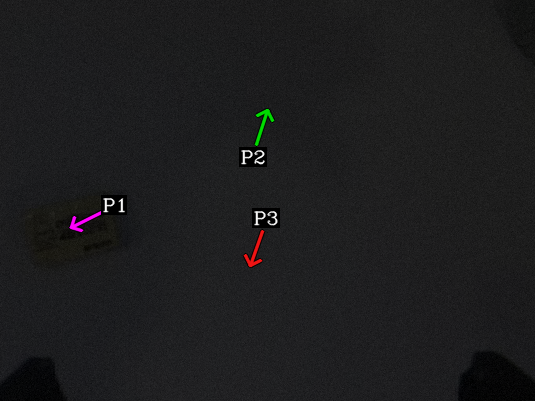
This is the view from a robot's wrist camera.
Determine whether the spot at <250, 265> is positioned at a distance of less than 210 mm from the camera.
No

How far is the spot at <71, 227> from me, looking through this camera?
284 mm

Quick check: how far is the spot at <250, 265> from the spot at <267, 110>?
63 mm

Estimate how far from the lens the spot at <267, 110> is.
310 mm

